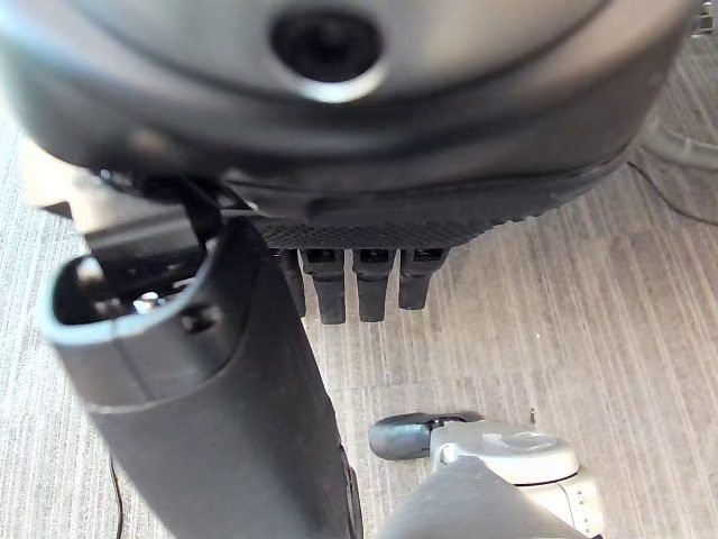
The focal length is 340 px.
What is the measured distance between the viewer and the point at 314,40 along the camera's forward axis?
43mm

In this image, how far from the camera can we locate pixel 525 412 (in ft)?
1.869

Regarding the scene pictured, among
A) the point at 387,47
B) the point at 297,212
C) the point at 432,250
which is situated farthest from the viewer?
the point at 432,250

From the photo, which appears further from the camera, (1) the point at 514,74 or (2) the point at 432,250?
(2) the point at 432,250

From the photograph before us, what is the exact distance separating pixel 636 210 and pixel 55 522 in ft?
4.011

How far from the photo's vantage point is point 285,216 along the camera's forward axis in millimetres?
63

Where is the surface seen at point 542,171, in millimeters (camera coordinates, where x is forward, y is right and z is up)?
(59, 32, 19)

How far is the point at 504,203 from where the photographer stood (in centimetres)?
6.6

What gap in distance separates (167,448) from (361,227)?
0.053 meters

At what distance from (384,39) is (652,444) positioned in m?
0.745

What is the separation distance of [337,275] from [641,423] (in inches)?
26.43

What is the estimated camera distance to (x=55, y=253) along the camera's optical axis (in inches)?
30.02

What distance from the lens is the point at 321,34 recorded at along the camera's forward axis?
4.2 cm

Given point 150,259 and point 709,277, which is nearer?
point 150,259

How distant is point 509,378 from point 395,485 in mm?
264

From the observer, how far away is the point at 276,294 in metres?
0.062

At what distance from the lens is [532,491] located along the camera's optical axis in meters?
0.269

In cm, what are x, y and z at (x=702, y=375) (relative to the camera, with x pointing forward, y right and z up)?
(55.5, 57.2, -15.7)

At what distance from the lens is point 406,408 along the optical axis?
23.24 inches

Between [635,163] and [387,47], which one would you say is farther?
[635,163]

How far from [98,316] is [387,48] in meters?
0.054

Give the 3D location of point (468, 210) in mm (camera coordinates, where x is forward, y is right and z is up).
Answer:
(66, 22, 14)

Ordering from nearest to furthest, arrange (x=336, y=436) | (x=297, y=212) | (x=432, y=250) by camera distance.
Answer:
1. (x=297, y=212)
2. (x=336, y=436)
3. (x=432, y=250)
